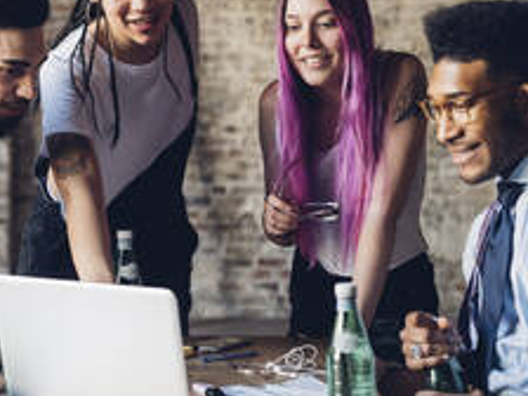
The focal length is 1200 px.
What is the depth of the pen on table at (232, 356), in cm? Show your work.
Opposite edges: (201, 359), (257, 353)
Physical size: about 12.5 cm
Size in the image = sqrt((257 - 201)^2 + (359 - 353)^2) = 56 px
Depth = focal length * physical size / size in the image = 1200 * 12.5 / 56 = 267.9 cm
